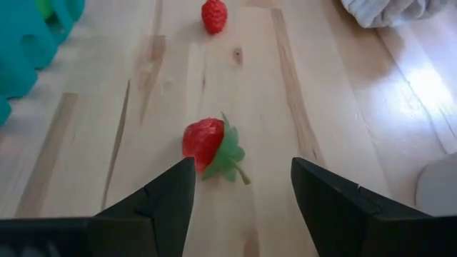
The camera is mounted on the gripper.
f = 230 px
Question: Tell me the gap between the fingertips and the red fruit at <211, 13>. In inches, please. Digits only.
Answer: 5.8

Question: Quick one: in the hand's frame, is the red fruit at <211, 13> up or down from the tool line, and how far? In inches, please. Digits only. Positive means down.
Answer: -3.0

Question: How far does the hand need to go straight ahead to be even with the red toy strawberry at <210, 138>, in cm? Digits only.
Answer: 3.4

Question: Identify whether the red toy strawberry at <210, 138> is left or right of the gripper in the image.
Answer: left

